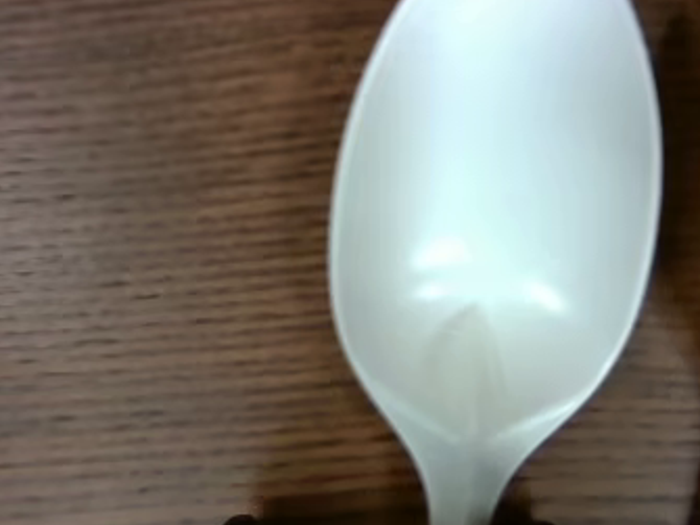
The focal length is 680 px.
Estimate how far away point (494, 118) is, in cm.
7.3
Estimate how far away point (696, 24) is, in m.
0.09
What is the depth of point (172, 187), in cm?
9.0
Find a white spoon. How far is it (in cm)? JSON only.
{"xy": [496, 189], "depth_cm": 7.5}
